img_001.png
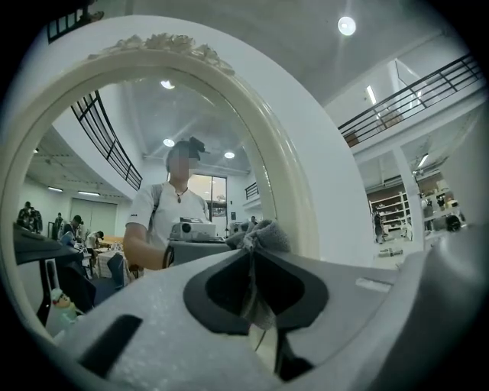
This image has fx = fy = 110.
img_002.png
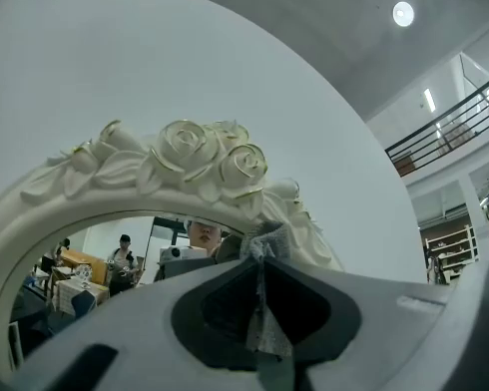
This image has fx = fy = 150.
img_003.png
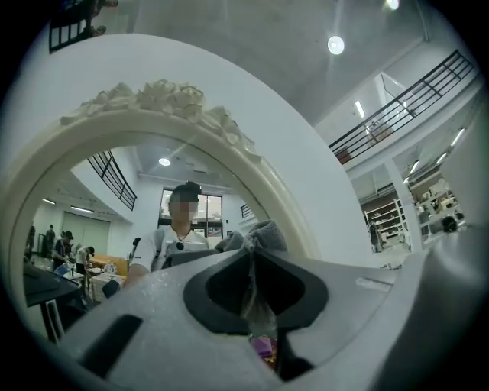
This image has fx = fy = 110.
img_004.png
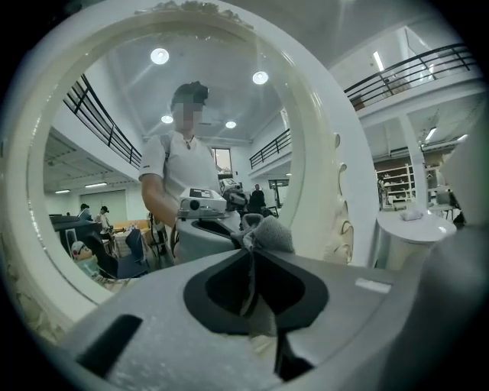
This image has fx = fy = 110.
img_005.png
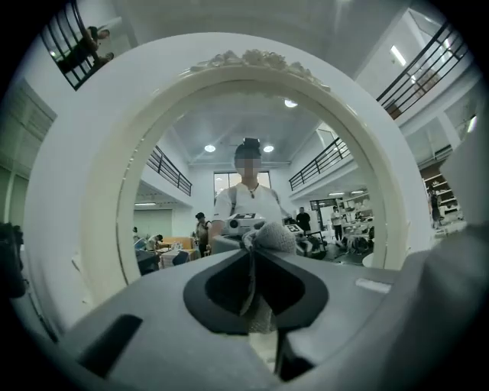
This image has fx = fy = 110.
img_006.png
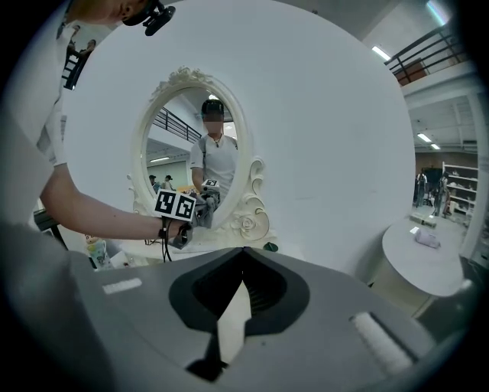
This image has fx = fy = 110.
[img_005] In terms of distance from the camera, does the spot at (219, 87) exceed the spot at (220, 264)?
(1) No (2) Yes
2

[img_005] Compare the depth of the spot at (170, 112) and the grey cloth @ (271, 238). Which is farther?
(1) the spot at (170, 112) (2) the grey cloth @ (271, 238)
1

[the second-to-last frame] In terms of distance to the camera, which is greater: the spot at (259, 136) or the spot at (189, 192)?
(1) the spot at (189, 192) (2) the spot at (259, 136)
1

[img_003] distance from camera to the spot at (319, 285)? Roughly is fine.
5 cm

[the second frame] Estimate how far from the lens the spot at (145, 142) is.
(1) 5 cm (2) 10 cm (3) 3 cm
2

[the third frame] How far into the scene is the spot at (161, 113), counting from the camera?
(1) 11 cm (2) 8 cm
1

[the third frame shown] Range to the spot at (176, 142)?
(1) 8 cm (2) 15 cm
2

